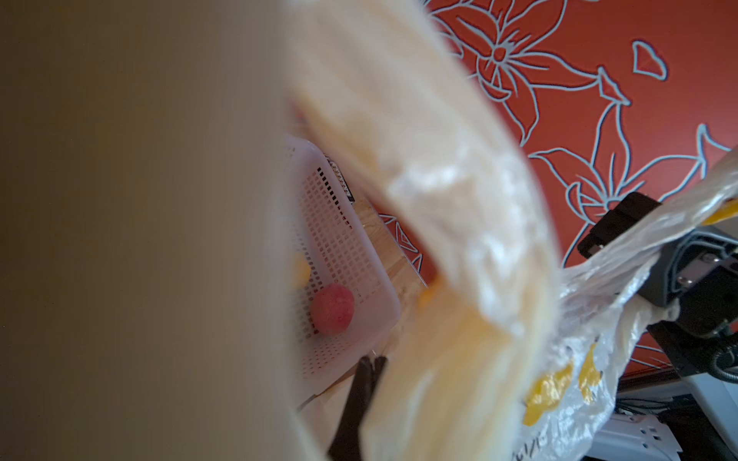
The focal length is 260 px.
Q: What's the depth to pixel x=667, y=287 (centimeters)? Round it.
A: It's 19 cm away.
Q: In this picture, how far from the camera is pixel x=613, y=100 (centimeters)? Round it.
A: 52 cm or so.
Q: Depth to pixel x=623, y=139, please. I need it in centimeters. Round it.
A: That's 53 cm.
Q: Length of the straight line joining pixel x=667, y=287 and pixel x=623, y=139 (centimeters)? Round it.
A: Approximately 50 cm.
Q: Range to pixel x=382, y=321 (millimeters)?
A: About 411 mm from the camera.
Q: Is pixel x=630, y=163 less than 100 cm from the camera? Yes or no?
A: yes
